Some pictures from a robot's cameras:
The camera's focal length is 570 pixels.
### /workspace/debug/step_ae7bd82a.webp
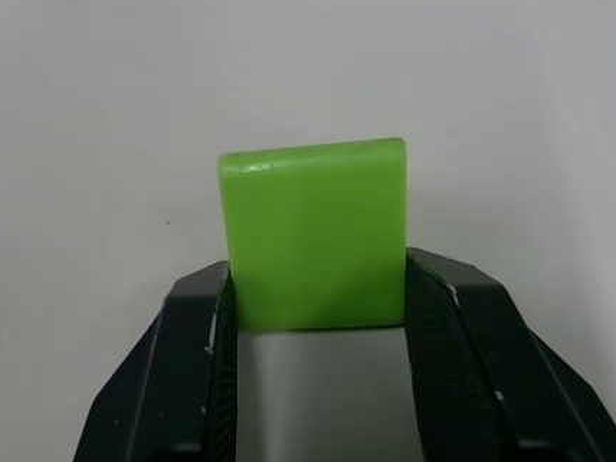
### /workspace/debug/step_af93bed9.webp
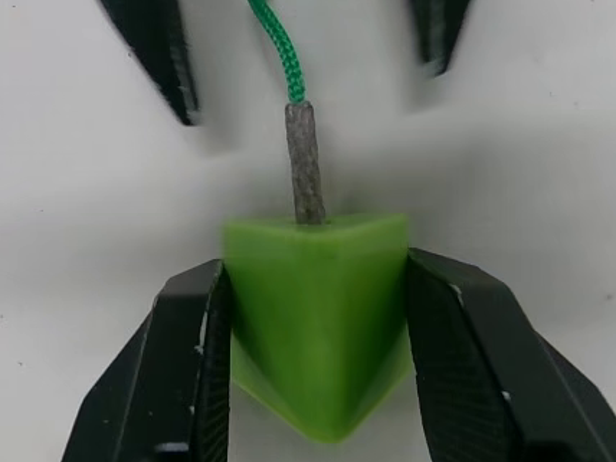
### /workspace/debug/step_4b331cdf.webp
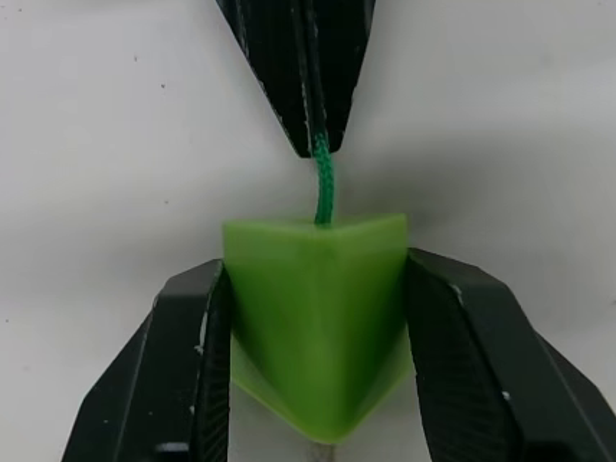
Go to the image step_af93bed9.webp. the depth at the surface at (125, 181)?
4.2 inches
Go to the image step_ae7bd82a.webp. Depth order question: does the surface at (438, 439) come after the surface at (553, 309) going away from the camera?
no
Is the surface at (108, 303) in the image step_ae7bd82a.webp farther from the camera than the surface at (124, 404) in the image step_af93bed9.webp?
yes
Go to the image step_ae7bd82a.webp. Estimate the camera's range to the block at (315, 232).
3.5 inches
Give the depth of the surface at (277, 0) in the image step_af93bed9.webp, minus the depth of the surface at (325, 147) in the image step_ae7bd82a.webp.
0.8 inches
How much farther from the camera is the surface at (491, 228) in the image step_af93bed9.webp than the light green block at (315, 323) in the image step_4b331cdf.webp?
1.0 inches
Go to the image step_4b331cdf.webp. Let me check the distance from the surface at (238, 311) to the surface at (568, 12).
3.3 inches
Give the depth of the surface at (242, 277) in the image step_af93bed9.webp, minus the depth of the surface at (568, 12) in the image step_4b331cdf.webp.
-0.8 inches
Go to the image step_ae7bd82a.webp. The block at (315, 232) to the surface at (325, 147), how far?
0.5 inches
